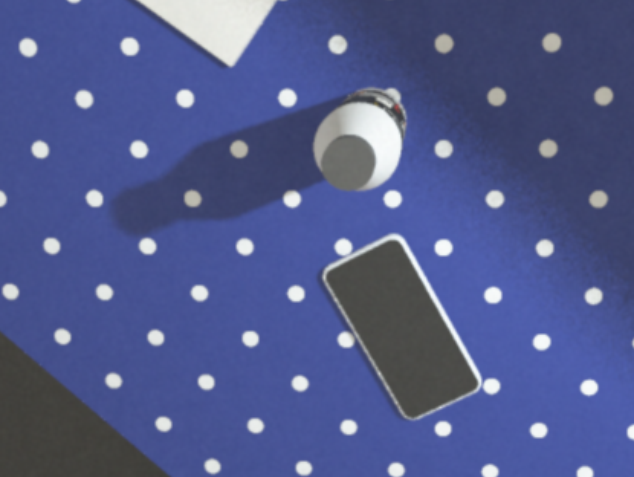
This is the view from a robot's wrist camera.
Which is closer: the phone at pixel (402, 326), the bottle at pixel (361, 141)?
The bottle.
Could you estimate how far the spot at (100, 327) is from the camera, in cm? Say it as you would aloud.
Sixty-three centimetres.
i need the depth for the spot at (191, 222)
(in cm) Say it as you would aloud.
Fifty-nine centimetres.
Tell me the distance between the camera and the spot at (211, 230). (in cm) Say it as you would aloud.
Fifty-nine centimetres.
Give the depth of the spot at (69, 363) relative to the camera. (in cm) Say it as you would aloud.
Sixty-five centimetres.
